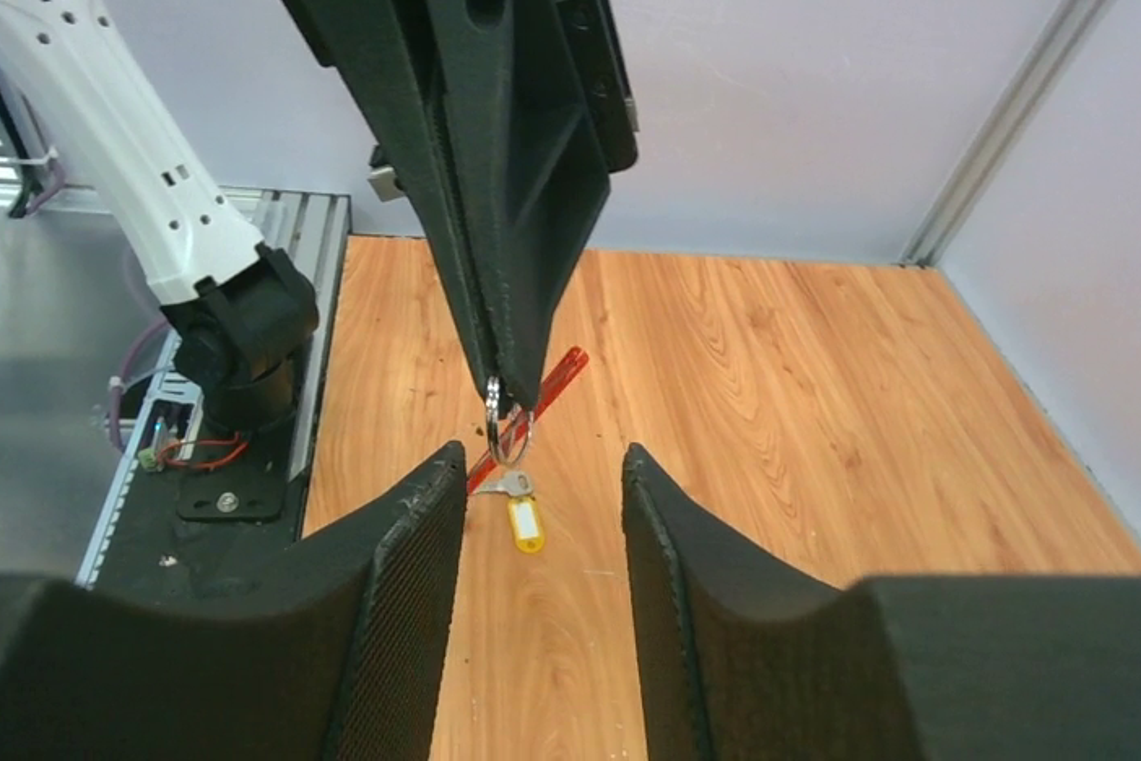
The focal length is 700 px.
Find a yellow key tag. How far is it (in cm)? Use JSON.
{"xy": [527, 529], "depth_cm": 52.5}
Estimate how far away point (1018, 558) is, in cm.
58.4
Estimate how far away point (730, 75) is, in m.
0.724
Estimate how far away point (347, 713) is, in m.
0.068
